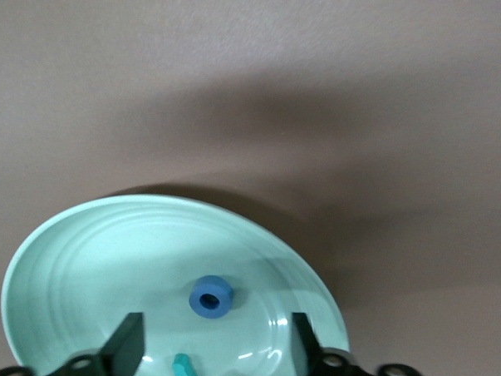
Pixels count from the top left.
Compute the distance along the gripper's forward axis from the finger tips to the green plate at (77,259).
approximately 0.024 m
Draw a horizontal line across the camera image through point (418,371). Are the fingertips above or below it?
above
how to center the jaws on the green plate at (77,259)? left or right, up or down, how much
left 0.082 m, then up 0.028 m
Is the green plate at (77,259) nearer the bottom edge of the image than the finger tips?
no
